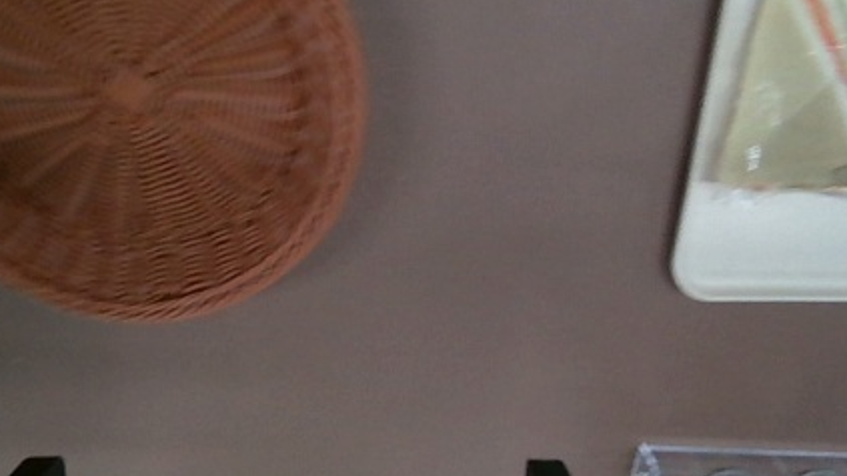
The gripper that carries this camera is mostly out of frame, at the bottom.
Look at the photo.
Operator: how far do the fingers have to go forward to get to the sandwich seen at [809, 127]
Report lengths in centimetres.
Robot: Something like 30.7 centimetres.
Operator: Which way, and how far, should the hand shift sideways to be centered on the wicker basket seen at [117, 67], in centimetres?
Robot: Roughly 13.9 centimetres to the left.
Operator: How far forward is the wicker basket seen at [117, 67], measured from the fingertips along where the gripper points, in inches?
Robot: About 13.6 inches along the axis.
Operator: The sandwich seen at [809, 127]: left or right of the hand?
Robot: Confirmed: right.
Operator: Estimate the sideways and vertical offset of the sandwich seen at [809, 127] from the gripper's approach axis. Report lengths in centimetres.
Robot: You'd move 28.1 centimetres to the right and 5.9 centimetres up.
